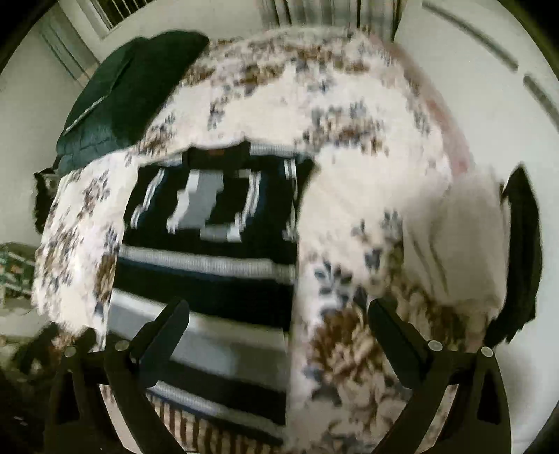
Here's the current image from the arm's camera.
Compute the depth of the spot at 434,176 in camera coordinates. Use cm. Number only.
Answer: 30.1
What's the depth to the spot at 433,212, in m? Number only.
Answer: 0.283
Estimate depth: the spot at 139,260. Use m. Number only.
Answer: 0.358
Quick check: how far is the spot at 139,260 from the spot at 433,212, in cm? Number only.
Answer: 53.8
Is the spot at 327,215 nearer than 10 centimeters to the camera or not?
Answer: nope
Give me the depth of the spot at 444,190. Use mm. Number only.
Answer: 290
